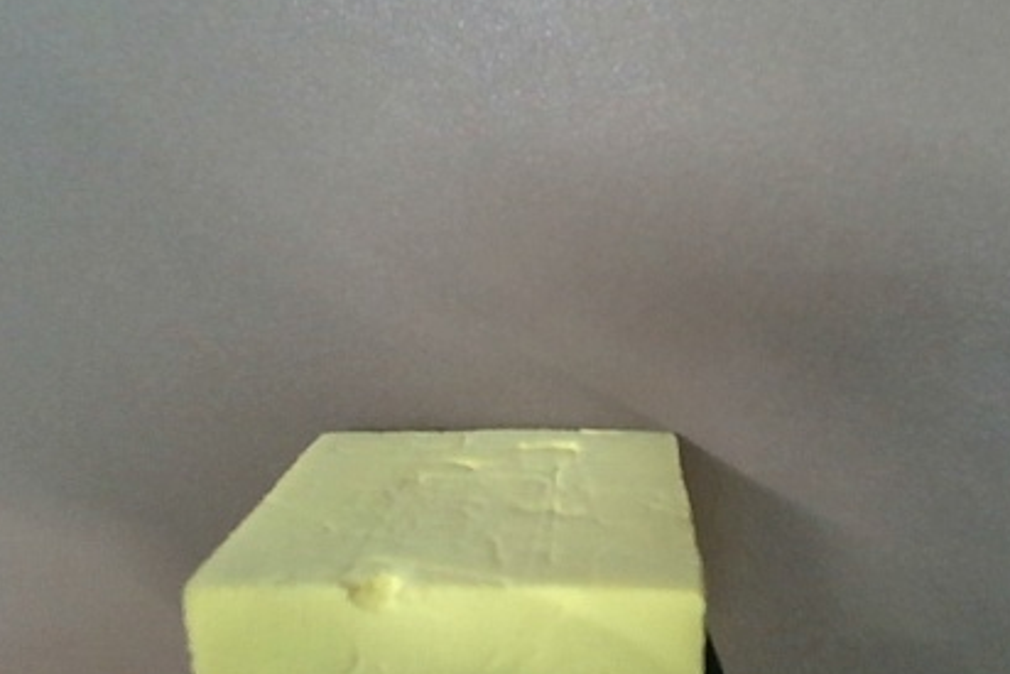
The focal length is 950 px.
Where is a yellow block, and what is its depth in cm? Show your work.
Position in the image: (447, 633)
Opposite edges: (194, 666), (699, 666)
Apparent size = 699 - 194 = 505 px
Actual size ~ 6.3 cm
Distance = focal length * actual size / apparent size = 950 * 6.3 / 505 = 11.9 cm
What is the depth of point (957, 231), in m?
0.150
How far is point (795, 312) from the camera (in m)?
0.157
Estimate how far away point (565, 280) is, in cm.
16.3
